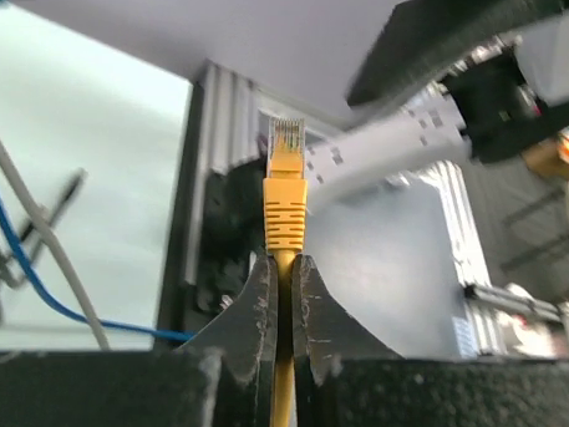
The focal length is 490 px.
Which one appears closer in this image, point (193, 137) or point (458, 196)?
point (193, 137)

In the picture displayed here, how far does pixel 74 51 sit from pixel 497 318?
804 millimetres

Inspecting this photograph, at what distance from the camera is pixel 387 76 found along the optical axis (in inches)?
5.97

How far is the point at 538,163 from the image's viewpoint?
3.306 metres

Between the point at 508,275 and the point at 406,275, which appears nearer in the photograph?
the point at 406,275

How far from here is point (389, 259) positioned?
785mm

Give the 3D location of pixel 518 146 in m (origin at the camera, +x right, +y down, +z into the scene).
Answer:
(0.224, -0.064, 0.459)

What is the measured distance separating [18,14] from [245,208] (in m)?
0.407

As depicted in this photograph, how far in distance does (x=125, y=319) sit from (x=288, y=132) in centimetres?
42.7

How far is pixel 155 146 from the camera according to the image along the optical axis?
0.643m

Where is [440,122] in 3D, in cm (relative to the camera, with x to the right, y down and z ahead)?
(15.0, -8.8, 46.5)

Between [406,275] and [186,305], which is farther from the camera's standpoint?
[406,275]

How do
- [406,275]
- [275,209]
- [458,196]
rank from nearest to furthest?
[275,209]
[406,275]
[458,196]

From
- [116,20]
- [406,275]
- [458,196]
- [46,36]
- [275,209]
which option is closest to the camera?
[275,209]

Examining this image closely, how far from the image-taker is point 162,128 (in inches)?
26.11

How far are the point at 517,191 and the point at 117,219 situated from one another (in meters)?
2.932

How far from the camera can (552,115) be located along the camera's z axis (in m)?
0.429

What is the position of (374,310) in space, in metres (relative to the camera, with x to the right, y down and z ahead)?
(0.132, 0.142, 0.713)

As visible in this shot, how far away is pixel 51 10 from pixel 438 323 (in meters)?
0.753

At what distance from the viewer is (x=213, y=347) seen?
80 millimetres

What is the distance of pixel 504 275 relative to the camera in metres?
2.452

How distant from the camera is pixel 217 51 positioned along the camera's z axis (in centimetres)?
76.7

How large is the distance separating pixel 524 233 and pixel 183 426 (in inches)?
121.65
